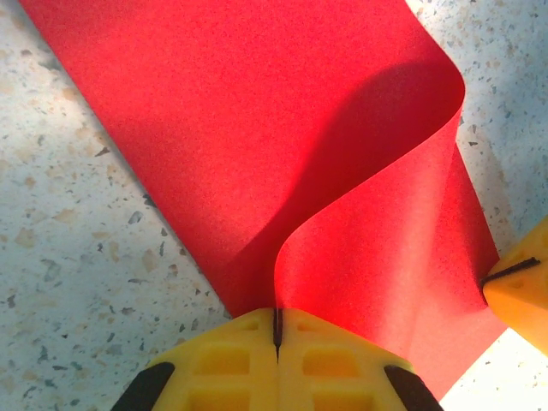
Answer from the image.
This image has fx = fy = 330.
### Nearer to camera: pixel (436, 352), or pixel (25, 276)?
pixel (25, 276)

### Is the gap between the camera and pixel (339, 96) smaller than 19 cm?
yes

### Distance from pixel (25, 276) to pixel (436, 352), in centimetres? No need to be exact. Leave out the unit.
13

